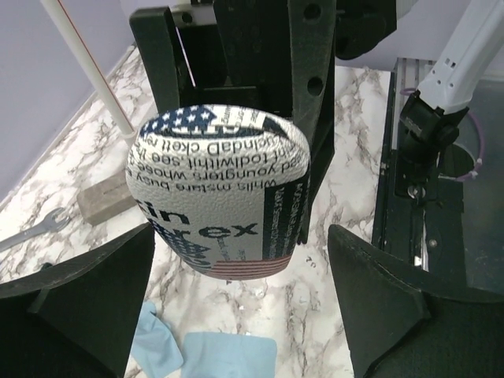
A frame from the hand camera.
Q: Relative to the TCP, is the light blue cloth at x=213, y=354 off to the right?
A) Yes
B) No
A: B
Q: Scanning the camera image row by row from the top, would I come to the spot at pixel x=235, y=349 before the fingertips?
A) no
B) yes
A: A
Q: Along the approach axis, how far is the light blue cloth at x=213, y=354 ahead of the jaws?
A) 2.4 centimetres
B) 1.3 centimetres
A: A
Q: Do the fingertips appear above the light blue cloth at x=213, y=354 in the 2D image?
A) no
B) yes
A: B
